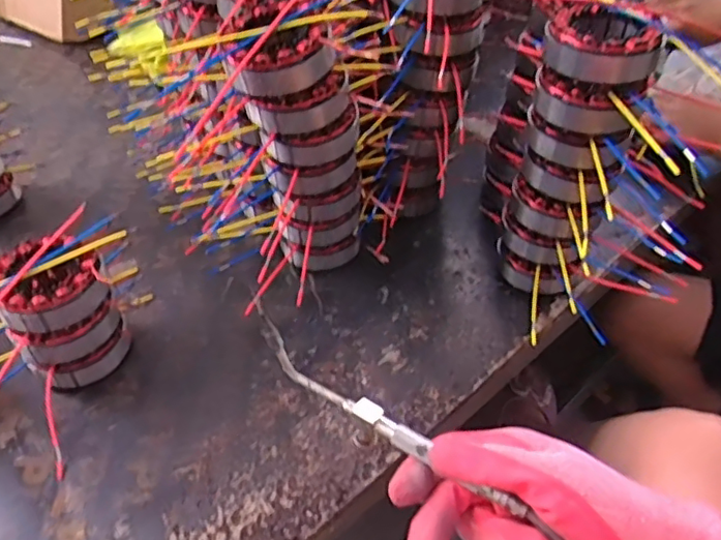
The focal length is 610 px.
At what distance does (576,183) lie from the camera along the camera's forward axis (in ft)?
1.701

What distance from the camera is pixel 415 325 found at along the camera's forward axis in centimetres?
59.6

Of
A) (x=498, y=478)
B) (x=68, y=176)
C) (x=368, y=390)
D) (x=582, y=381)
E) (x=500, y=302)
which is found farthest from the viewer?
(x=582, y=381)

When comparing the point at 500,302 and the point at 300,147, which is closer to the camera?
the point at 300,147

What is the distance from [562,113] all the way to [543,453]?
0.283m

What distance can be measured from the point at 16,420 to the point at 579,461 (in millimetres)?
462

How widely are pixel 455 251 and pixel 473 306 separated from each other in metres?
0.082

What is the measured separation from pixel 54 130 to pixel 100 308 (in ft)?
1.431

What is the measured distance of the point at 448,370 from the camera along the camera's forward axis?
56.1 cm

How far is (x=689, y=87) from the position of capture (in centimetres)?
77.2

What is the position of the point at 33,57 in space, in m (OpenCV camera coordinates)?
(-0.528, -0.343, 0.989)

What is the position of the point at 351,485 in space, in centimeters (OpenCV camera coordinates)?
(-0.7, 17.2, 48.5)

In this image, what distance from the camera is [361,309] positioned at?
615mm

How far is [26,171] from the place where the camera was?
75.1 cm

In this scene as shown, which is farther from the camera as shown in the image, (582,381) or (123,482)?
(582,381)

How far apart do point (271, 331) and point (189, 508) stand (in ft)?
0.663

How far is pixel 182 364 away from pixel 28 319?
0.456ft

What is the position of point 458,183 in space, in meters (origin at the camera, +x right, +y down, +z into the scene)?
(0.118, -0.103, 0.725)

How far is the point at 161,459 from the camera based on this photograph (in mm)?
503

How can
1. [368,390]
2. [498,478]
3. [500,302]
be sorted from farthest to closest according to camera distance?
[500,302]
[368,390]
[498,478]

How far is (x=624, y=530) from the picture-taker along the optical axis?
11.36 inches

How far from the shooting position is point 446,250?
2.214 feet

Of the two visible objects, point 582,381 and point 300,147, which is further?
point 582,381
